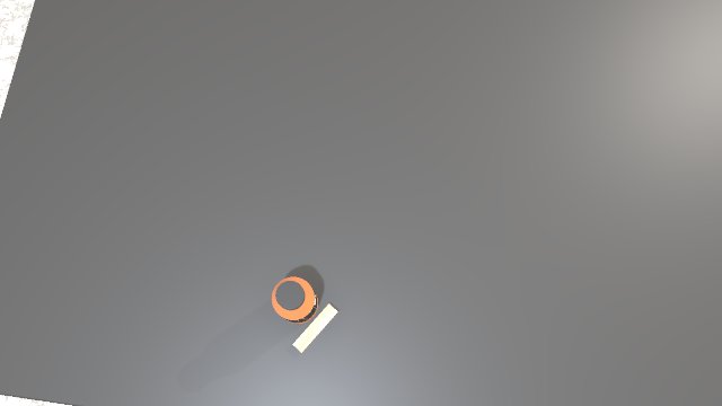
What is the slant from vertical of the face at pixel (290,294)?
90°

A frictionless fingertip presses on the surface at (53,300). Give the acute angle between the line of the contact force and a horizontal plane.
90°

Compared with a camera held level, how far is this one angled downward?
76°

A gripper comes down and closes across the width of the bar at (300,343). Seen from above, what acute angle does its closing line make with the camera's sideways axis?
42°

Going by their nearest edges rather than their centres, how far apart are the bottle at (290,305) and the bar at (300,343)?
0.4 cm

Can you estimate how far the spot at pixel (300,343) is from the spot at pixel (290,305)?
9.6 cm

